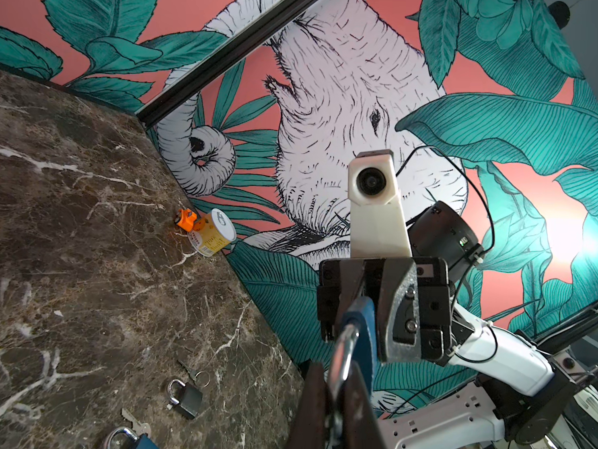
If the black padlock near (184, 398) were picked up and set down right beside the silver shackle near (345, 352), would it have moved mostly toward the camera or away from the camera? toward the camera
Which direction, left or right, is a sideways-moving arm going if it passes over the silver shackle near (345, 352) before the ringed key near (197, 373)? left
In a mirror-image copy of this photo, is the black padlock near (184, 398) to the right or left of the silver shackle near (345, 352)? right
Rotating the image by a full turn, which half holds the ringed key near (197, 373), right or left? left
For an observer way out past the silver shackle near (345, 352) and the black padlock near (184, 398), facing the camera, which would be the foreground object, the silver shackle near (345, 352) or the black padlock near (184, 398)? the black padlock
